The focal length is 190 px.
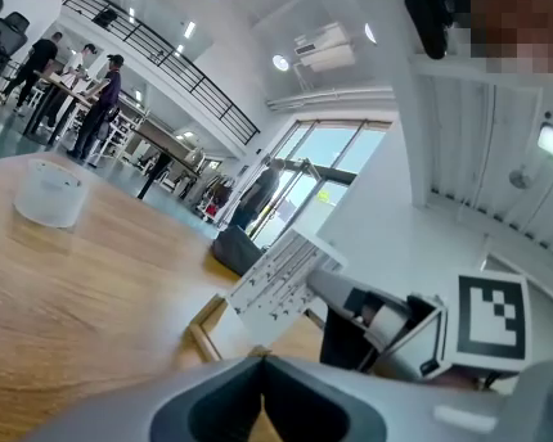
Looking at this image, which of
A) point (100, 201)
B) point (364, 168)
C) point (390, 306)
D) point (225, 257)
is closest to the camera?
point (390, 306)

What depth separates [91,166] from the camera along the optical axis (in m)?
2.22

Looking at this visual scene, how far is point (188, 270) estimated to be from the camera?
1.212ft

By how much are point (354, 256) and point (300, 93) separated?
506.2 centimetres

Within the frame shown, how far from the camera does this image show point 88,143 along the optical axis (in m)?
1.98

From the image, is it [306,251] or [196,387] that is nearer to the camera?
[196,387]

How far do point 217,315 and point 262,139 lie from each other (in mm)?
6212

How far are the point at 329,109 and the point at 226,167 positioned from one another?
3336 mm

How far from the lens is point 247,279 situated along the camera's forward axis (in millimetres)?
238

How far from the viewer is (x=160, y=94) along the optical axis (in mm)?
4358

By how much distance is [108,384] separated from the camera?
0.08 m

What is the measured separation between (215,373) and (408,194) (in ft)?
10.92

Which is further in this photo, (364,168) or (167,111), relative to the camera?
(167,111)

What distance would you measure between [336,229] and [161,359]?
3119 millimetres

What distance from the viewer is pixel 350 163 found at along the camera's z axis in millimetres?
3983

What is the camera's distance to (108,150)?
3851mm

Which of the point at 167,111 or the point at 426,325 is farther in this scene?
the point at 167,111

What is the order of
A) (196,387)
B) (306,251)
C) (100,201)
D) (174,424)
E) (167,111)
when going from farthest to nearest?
(167,111) → (100,201) → (306,251) → (196,387) → (174,424)

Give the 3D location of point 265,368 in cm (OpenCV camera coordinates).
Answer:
(-0.4, 7.7, 8.3)

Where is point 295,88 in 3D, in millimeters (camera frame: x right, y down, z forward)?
(593, -3902, 5352)

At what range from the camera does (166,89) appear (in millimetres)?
4239

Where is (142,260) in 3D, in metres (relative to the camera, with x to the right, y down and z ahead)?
(-0.224, 0.059, 0.276)

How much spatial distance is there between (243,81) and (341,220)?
503.8cm
